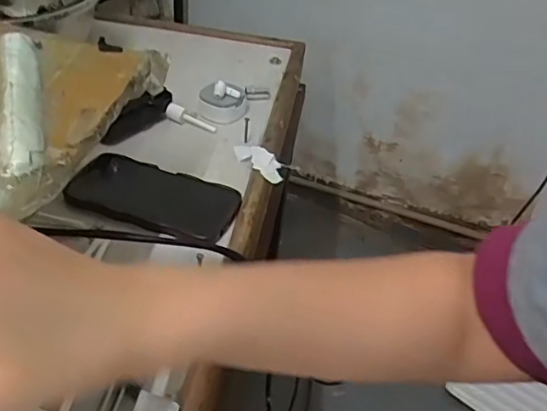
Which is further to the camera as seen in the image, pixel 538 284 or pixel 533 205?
pixel 533 205

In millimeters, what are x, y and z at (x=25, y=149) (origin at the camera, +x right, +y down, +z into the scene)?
(-155, -35, 339)

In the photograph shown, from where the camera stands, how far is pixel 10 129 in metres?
0.350

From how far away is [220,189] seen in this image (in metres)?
0.566

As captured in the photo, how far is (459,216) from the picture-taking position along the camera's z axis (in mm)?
1526

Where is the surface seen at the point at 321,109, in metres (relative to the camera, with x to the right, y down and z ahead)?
(0.134, -0.267, 1.513)

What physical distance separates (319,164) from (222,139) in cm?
104.9

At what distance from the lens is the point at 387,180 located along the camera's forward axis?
1587 mm

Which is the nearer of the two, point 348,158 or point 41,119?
point 41,119

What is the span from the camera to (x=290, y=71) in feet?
2.653

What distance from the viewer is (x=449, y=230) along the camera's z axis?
1572mm

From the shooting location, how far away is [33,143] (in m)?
0.349

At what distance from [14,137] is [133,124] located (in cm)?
35.1

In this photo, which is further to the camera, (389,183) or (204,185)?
(389,183)

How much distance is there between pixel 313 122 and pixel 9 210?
1.309 meters

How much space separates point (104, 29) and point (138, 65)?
0.488 meters

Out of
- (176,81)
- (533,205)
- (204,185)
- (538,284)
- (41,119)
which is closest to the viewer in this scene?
(538,284)

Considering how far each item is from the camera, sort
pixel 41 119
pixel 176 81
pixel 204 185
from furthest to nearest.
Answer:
1. pixel 176 81
2. pixel 204 185
3. pixel 41 119

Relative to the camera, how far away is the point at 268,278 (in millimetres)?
265

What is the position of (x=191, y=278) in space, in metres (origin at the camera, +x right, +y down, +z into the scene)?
(-0.037, 0.032, 0.242)

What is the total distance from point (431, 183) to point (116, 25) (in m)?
0.988

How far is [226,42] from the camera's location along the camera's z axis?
85.9 centimetres

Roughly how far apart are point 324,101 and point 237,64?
0.678m
